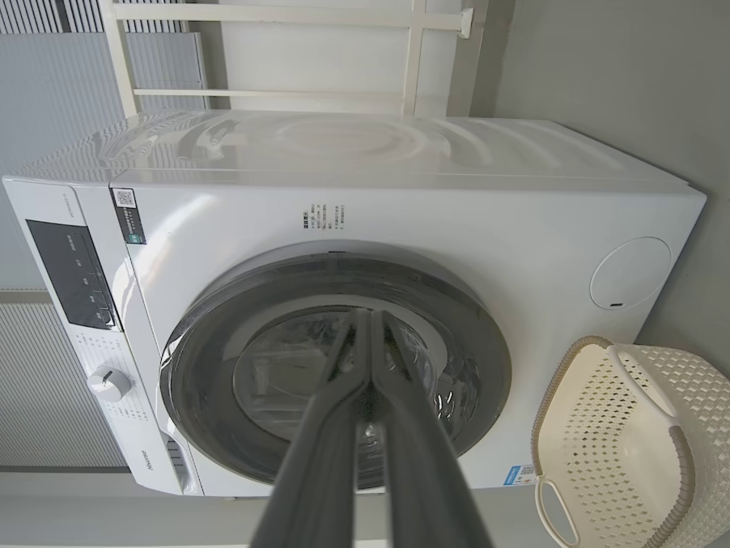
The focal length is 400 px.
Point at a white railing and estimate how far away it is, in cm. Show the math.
Position in the image: (413, 19)
Edges: (108, 40), (422, 40)
Apparent size = 422 - 108 = 314 px
Physical size ≈ 80.2 cm
Depth = focal length × physical size / apparent size = 400 × 80.2 / 314 = 102.2 cm
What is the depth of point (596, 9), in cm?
66.8
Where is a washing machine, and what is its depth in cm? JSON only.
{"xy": [223, 225], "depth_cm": 43.4}
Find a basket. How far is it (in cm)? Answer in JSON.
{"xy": [659, 453], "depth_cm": 54.3}
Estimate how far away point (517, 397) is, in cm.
60.0
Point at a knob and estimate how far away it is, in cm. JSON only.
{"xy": [108, 383], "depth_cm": 51.6}
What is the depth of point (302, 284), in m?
0.435
